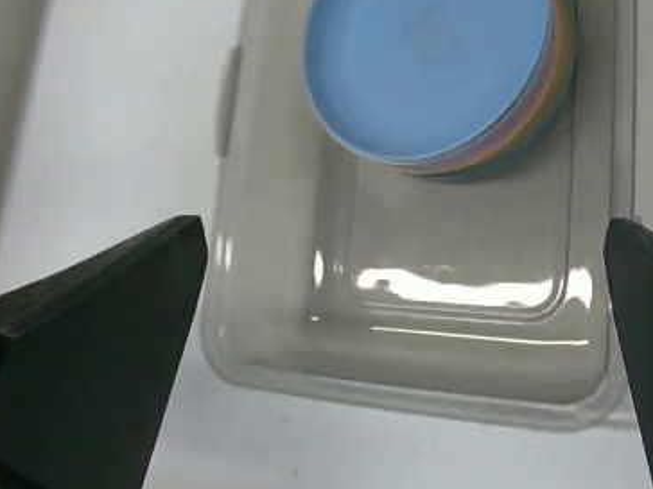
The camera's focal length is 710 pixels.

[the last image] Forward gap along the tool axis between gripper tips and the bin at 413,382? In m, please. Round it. approximately 0.12 metres
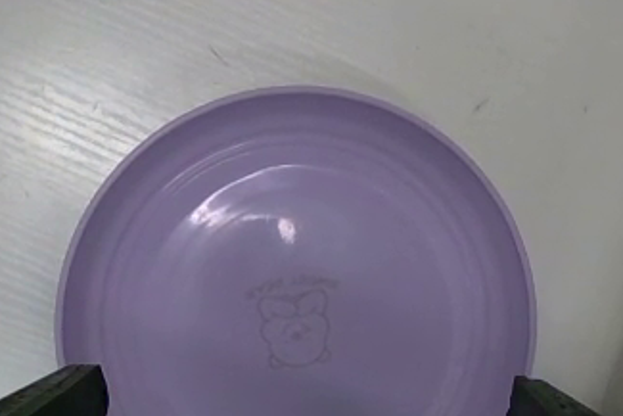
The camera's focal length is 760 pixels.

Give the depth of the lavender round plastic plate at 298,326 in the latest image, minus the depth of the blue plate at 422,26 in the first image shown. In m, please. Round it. -0.20 metres
